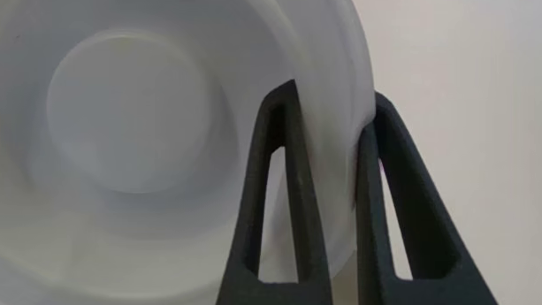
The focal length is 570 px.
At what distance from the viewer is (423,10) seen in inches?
17.56

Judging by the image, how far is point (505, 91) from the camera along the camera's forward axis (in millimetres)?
383

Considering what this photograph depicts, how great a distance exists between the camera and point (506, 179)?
341 mm

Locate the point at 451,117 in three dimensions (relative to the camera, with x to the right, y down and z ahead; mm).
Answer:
(120, -24, 377)

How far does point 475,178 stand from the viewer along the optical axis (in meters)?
0.346

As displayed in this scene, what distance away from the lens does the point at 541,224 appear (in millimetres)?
320

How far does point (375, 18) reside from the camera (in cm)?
44.9

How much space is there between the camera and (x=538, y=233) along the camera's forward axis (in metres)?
0.317

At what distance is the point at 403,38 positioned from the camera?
0.431 meters

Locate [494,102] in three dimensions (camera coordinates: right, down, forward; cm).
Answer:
(15.0, -3.3, 37.8)

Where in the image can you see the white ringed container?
[101, 103]
